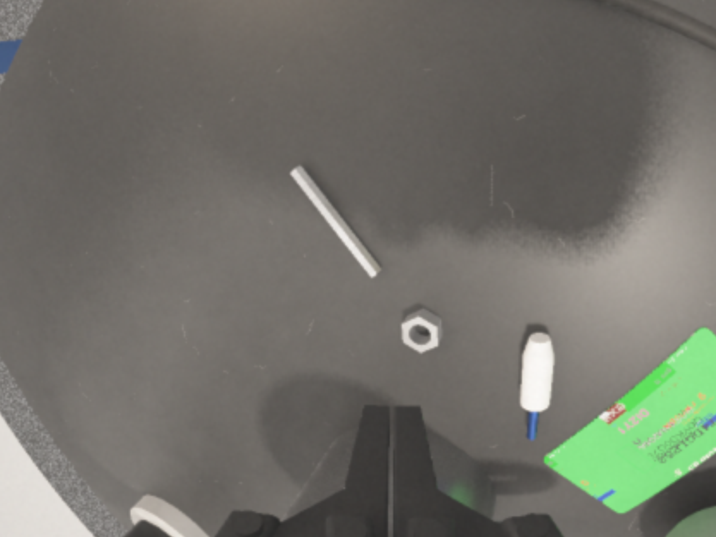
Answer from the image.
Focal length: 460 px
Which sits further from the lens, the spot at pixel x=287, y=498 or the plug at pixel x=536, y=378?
spot at pixel x=287, y=498
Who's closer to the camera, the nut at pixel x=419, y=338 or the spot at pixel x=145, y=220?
nut at pixel x=419, y=338
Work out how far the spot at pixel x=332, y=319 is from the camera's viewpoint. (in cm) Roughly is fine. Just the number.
18
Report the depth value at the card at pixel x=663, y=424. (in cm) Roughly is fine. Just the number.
14
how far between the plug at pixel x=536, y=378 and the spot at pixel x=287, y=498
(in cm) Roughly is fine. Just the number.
18
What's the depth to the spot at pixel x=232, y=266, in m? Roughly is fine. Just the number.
0.19
